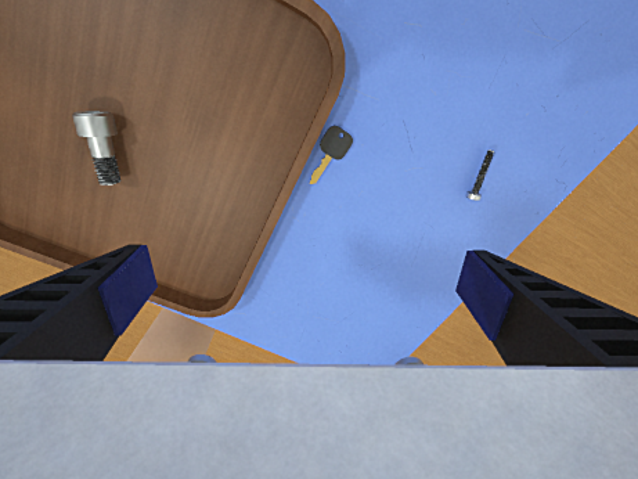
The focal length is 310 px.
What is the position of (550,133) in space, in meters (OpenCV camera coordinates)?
(0.177, -0.080, 0.242)

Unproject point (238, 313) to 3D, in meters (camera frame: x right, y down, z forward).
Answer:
(-0.083, 0.077, 0.316)

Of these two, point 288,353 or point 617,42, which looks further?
point 288,353

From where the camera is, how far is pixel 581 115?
23.7cm

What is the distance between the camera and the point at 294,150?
9.50 inches

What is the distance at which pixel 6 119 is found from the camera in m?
0.23

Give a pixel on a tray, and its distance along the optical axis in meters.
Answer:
(175, 103), 0.225 meters

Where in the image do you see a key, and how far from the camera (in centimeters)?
(332, 148), 24.1 centimeters

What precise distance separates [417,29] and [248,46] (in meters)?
0.12

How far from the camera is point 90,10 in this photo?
0.654 ft

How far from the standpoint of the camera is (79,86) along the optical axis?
219 mm

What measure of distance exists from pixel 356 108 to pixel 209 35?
0.367 ft

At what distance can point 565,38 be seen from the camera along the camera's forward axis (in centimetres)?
21.5

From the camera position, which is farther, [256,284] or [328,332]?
[328,332]

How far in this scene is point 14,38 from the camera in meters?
0.20

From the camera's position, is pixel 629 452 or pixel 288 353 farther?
pixel 288 353

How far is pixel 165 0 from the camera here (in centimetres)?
19.8

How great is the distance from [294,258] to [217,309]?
86mm

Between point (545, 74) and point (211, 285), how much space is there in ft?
1.05

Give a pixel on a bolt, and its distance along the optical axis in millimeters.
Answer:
[100, 143], 218 millimeters
